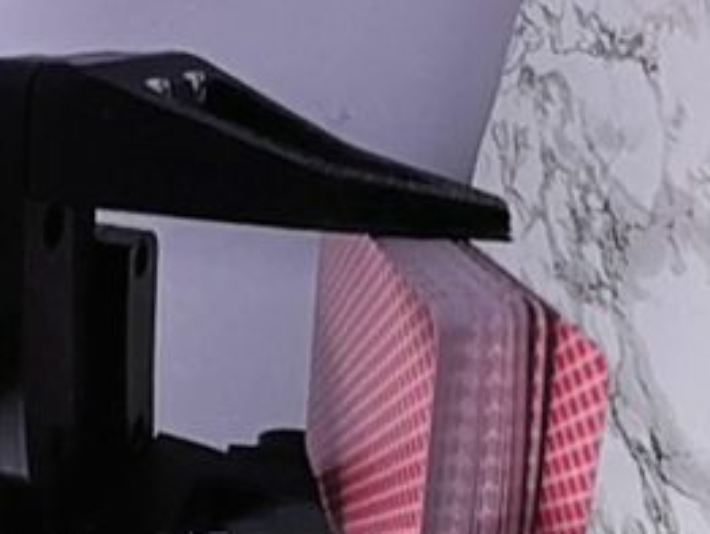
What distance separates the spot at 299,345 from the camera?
0.705 meters.

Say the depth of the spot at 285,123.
0.178 meters.

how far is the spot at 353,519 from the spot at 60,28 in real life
0.481 meters.

